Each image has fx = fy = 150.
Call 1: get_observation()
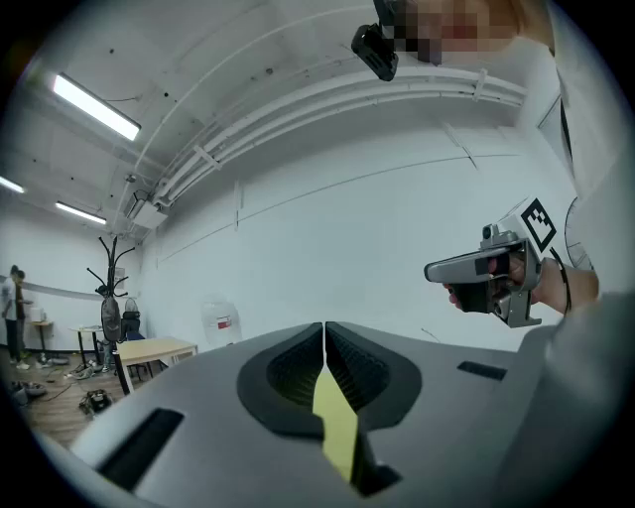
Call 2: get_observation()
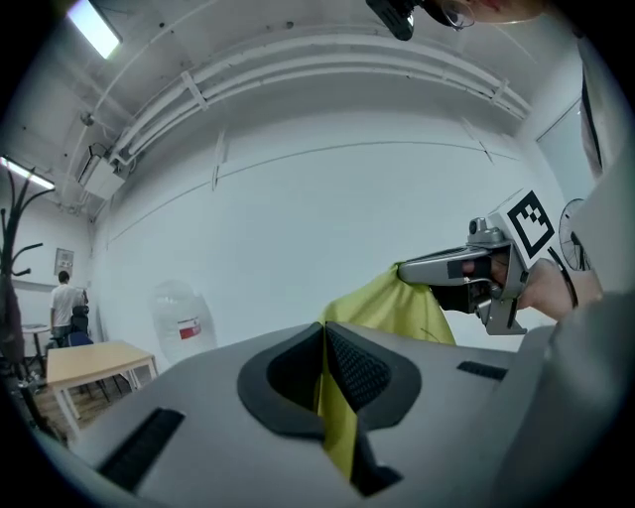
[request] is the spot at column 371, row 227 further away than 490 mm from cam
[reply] Yes.
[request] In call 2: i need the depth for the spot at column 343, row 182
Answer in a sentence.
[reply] That's 877 mm.
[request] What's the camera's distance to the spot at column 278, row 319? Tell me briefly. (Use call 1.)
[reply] 1182 mm.
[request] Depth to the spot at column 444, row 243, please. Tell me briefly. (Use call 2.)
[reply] Looks like 751 mm.
